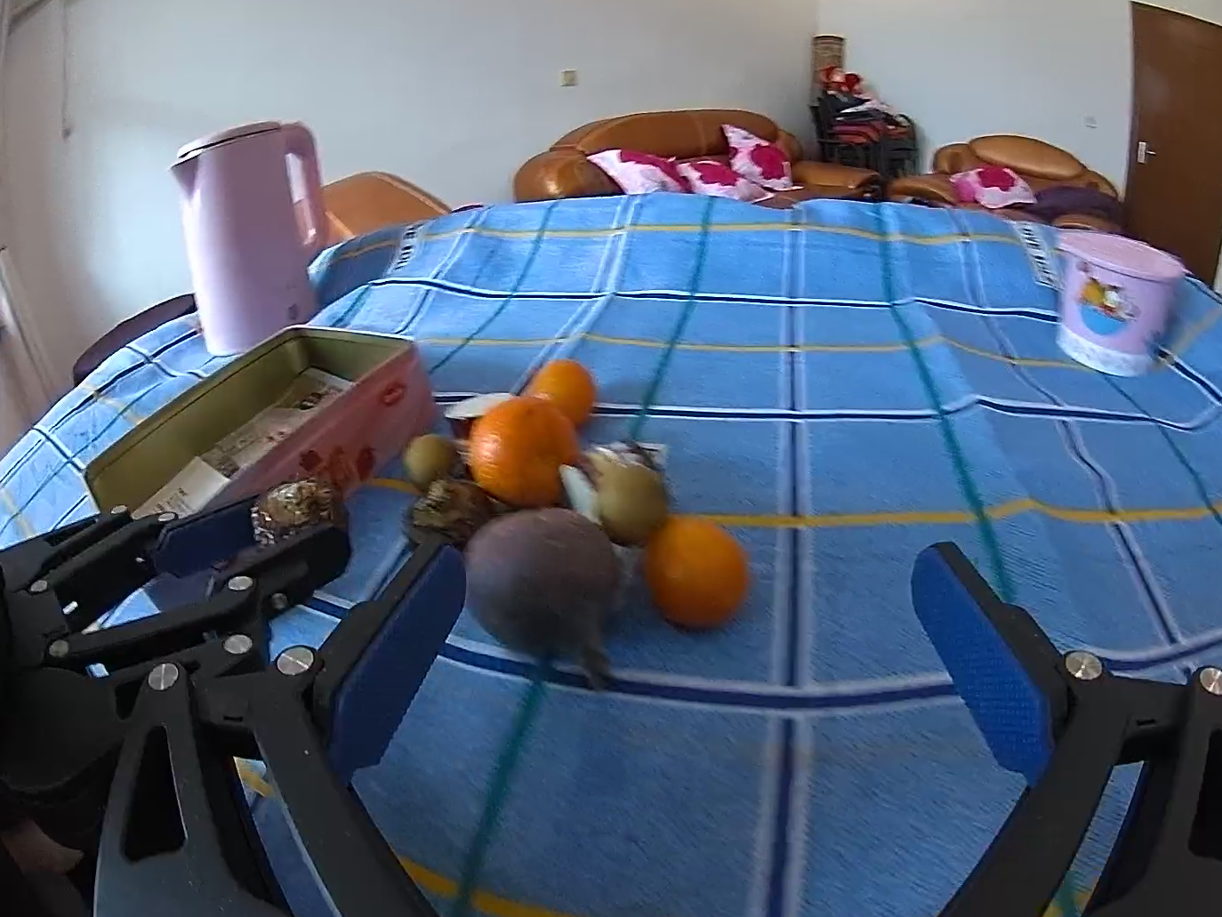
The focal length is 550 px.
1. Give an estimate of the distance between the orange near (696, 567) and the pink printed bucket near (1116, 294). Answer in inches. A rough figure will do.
~13 inches.
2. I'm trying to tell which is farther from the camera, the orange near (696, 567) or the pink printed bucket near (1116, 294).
The pink printed bucket.
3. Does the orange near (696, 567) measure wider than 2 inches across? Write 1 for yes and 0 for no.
0
